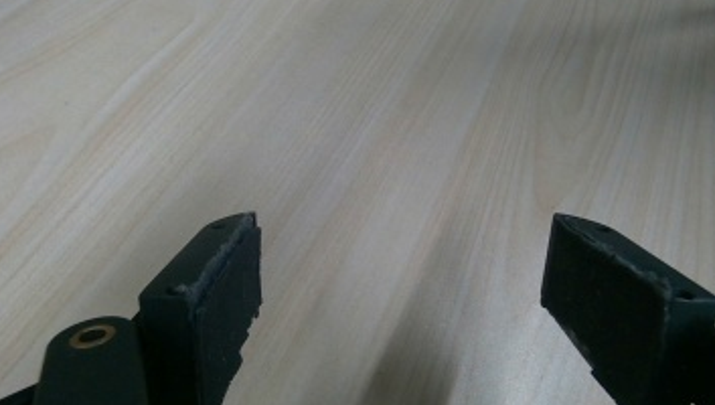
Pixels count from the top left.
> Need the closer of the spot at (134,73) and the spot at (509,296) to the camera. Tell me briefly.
The spot at (509,296) sits closer.
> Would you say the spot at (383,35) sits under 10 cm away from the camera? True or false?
false
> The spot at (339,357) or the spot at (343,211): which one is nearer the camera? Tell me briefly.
Should be the spot at (339,357).
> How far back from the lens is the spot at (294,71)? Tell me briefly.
17.9 cm from the camera.
